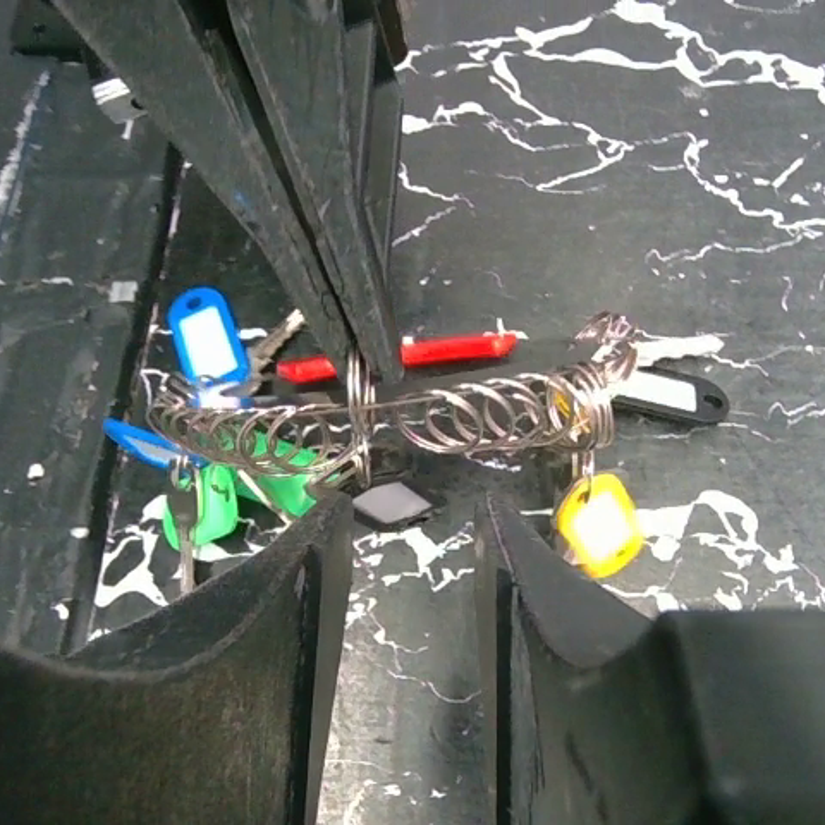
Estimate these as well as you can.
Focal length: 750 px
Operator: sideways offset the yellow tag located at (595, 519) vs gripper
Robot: Right: 5.3 cm
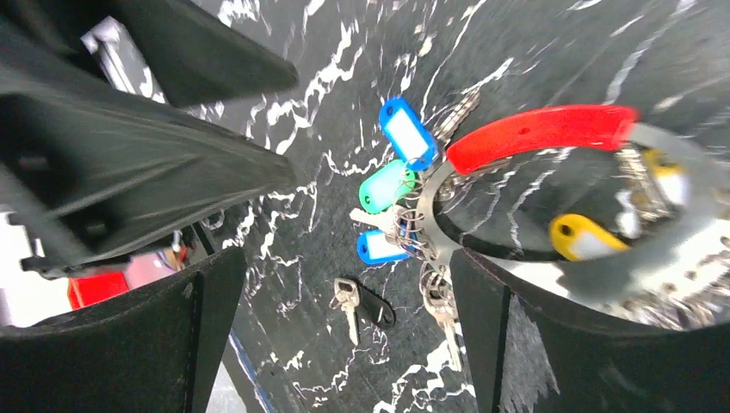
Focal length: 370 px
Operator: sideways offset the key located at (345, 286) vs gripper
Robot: Left: 0.6 cm
